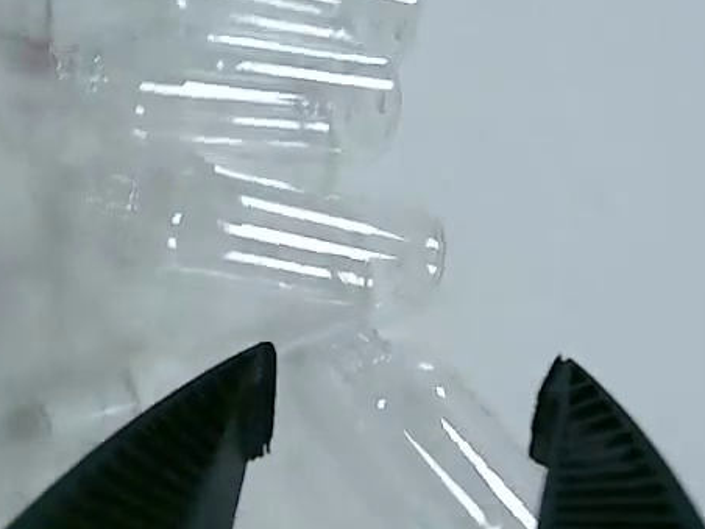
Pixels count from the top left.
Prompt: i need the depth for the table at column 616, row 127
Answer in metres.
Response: 0.394 metres

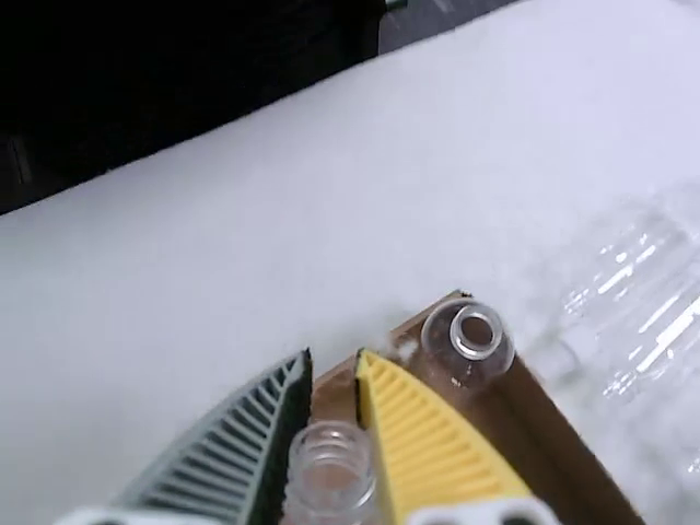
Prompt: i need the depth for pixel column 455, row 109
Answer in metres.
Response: 0.359 metres

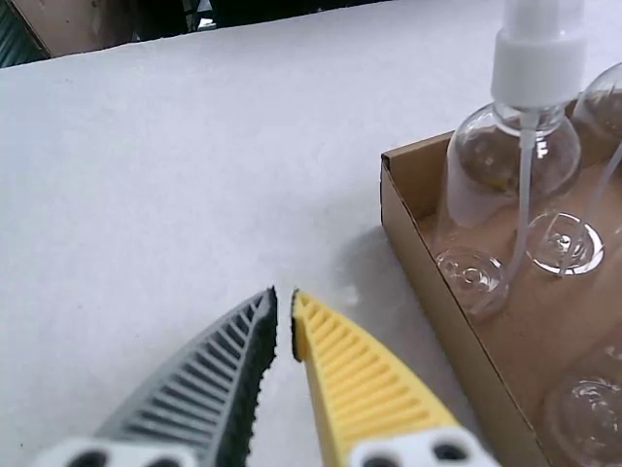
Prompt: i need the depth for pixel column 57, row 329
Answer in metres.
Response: 0.226 metres

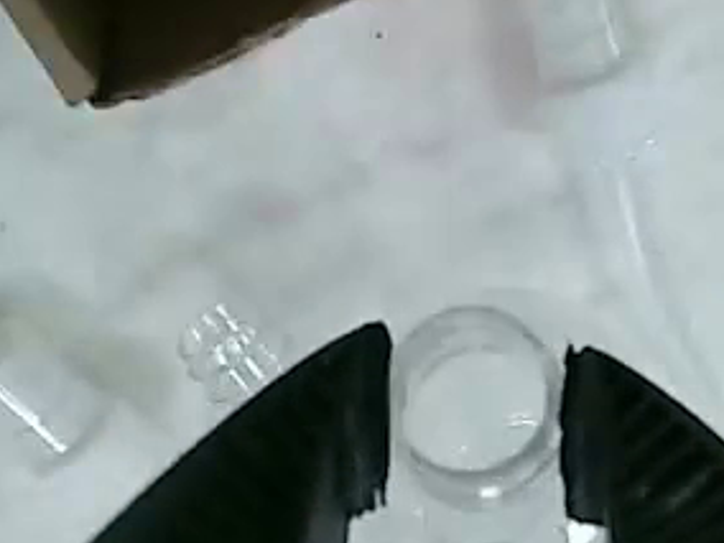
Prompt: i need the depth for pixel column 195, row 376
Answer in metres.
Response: 0.248 metres

